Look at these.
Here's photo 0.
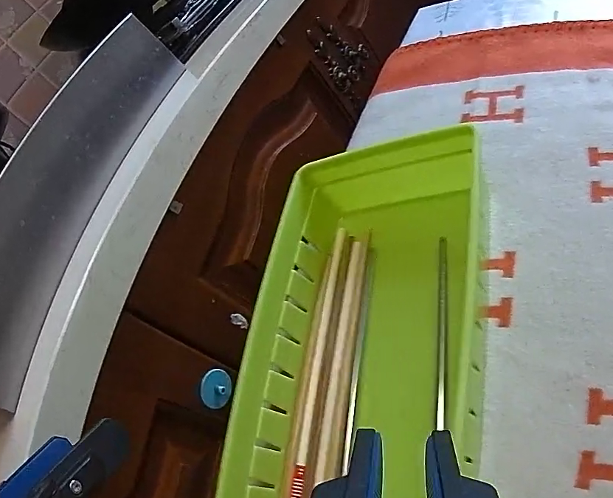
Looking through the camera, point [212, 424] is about 39.1 centimeters away.
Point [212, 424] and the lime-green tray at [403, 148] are 29.5 centimeters apart.
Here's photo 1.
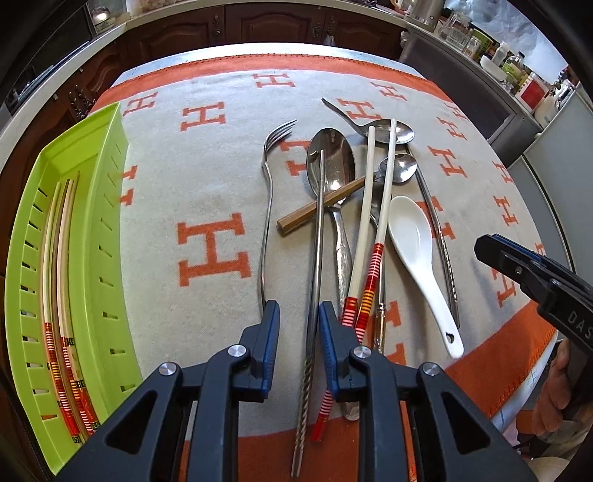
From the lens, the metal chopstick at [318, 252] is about 14.0 centimeters away.
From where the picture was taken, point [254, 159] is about 16.9 centimeters away.
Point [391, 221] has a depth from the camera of 15.2 centimeters.
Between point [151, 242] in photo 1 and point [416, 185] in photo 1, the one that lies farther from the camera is point [416, 185] in photo 1.
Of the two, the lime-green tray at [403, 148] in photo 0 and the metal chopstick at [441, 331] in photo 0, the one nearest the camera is the metal chopstick.
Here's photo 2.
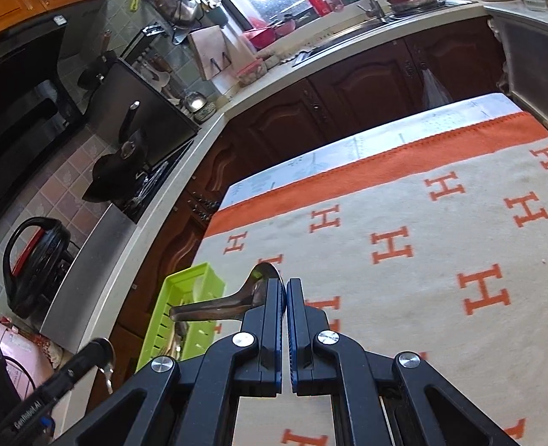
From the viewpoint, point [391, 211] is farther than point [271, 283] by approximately 18.7 centimeters.
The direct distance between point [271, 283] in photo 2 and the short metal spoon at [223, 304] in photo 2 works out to 6.3 centimeters.
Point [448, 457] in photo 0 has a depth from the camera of 9.4 centimeters.
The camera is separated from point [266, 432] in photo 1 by 10.0 centimeters.
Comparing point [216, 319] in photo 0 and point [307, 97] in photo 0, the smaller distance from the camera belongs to point [216, 319] in photo 0.
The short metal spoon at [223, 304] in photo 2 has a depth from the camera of 16.6 centimeters.
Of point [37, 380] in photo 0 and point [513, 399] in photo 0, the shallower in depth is point [513, 399] in photo 0.
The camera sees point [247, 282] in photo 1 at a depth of 13.3 centimeters.
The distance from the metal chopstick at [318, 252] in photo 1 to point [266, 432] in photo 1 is 11.5 centimeters.
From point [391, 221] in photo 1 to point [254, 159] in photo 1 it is 11.5 centimeters.
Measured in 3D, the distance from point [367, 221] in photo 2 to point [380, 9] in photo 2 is 114.0 centimeters.
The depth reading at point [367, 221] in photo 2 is 32.0 centimeters.
